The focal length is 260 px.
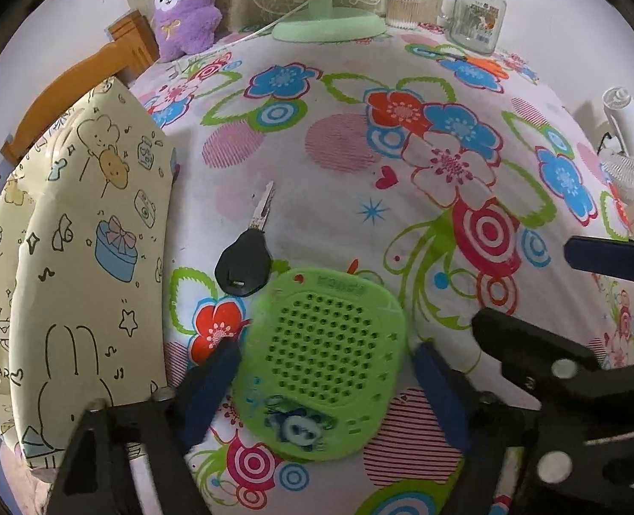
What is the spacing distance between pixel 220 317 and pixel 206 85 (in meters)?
0.273

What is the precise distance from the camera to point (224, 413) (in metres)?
0.111

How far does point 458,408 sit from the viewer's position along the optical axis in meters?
0.062

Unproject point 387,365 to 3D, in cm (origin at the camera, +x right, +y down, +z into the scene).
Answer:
(3.1, 4.7, 10.5)

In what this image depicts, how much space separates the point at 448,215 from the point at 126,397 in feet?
0.633

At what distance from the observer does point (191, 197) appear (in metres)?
0.167

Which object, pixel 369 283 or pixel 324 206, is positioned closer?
pixel 369 283

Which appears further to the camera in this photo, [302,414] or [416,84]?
[416,84]

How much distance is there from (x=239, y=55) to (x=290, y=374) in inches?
15.10

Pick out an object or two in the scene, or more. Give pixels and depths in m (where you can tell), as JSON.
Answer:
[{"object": "cotton-swab tub", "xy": [402, 10]}, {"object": "green perforated plastic case", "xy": [321, 362], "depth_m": 0.109}, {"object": "glass jar", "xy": [477, 17]}, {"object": "purple plush toy", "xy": [185, 12]}]

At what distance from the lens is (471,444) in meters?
0.048

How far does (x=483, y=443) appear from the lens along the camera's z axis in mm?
46

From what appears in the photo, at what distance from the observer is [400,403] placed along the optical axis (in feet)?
0.344

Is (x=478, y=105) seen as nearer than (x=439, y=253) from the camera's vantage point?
No

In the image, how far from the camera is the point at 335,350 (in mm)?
110

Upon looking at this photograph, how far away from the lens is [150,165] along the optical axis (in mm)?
135

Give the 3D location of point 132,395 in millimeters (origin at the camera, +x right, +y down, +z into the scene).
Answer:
(-83, 60, 83)

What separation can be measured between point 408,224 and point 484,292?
0.190 ft
